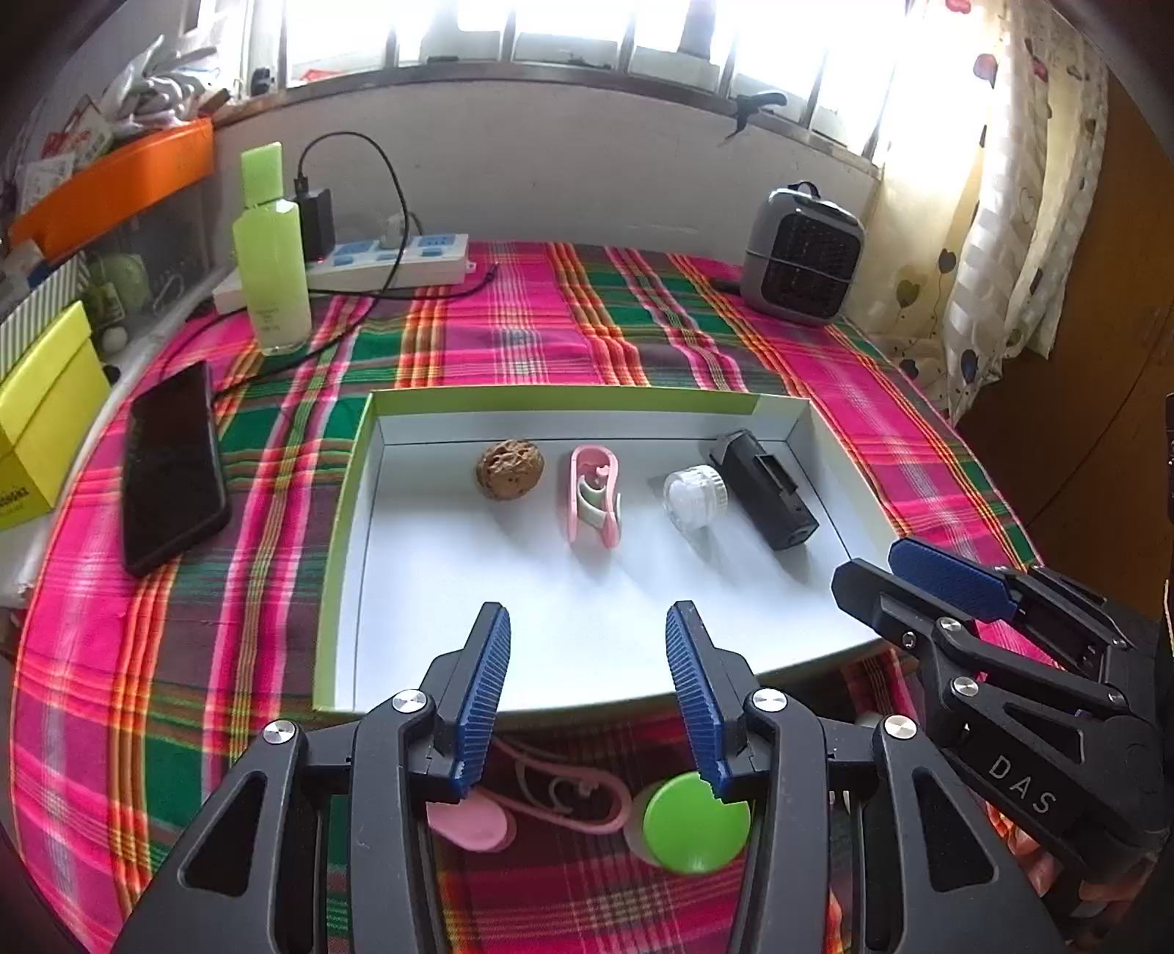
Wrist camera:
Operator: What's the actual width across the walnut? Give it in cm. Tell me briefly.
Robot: 3.0 cm, roughly.
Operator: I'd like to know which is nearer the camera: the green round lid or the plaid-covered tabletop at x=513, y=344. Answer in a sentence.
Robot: The nearer one is the green round lid.
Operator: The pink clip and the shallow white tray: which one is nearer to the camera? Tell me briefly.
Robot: Looks like the shallow white tray.
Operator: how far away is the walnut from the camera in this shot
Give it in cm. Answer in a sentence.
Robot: The walnut sits about 18.5 cm away.
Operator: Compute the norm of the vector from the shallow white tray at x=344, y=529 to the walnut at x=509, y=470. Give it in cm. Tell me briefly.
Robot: Roughly 7.1 cm.
